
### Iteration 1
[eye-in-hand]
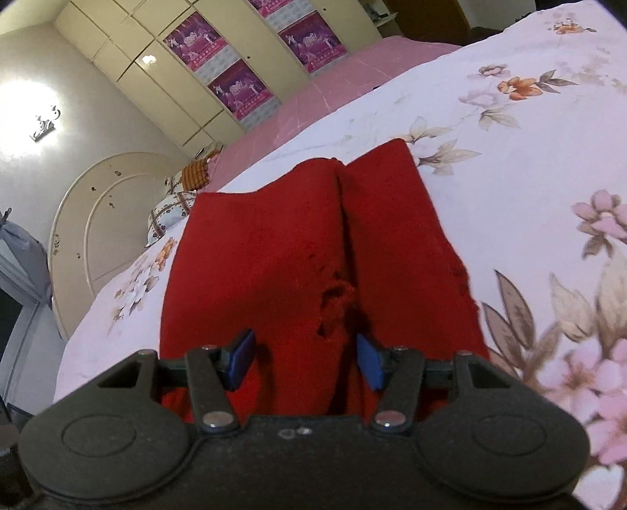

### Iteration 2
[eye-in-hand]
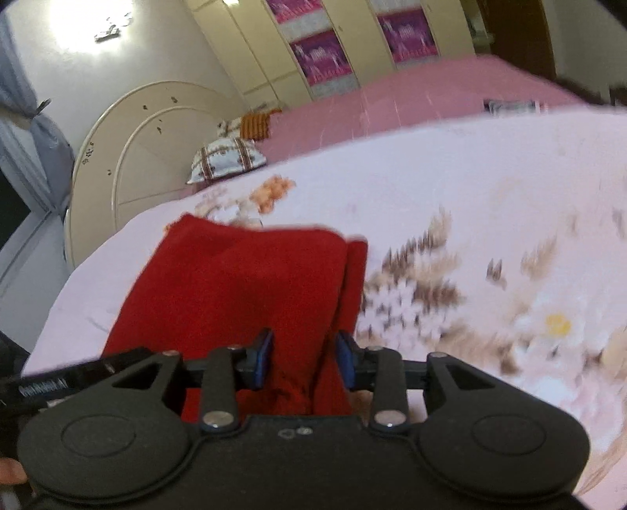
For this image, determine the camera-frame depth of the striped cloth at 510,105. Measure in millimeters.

754 millimetres

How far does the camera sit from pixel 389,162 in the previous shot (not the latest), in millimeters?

229 millimetres

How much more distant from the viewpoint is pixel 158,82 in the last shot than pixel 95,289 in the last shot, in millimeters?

833 millimetres

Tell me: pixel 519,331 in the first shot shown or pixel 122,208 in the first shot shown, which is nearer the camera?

pixel 519,331 in the first shot shown

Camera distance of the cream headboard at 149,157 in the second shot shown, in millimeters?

1244 millimetres

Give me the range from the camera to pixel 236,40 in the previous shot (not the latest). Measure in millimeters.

1780 millimetres

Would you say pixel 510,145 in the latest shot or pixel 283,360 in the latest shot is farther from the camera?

pixel 510,145 in the latest shot

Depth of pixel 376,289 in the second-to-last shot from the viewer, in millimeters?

155 millimetres

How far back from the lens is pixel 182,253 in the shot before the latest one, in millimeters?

237 millimetres

